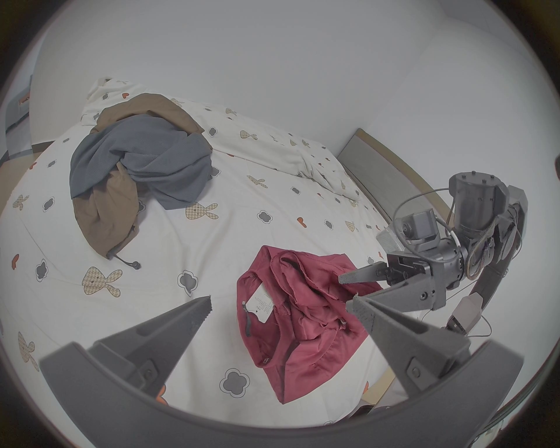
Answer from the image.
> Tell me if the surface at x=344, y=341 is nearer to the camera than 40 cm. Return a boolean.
true
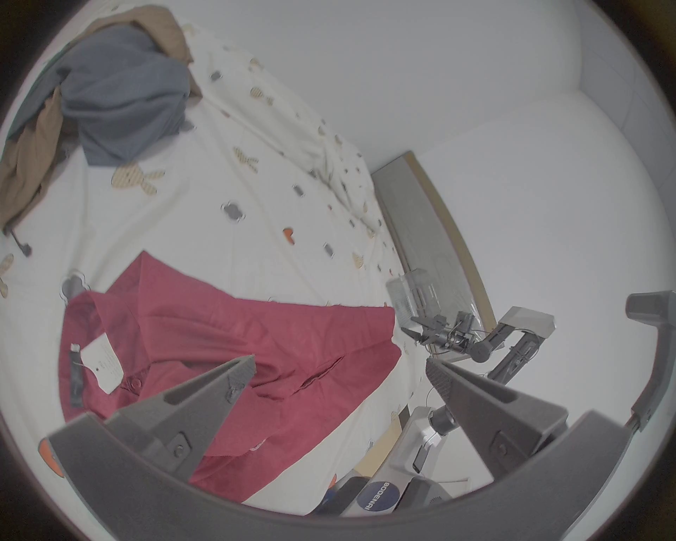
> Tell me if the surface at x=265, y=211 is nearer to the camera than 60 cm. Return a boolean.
true
